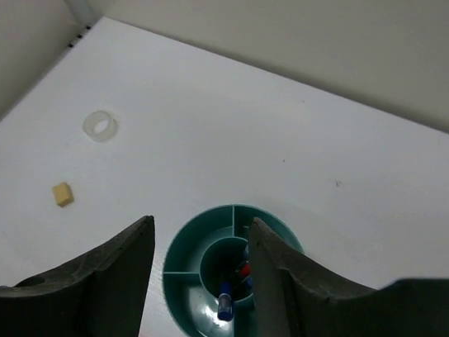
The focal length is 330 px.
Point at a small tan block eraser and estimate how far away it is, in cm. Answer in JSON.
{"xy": [63, 193], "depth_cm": 49.4}
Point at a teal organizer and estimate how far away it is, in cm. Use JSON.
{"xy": [190, 263], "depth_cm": 38.3}
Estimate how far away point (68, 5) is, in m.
0.674
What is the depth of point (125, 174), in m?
0.507
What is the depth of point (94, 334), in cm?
7.7
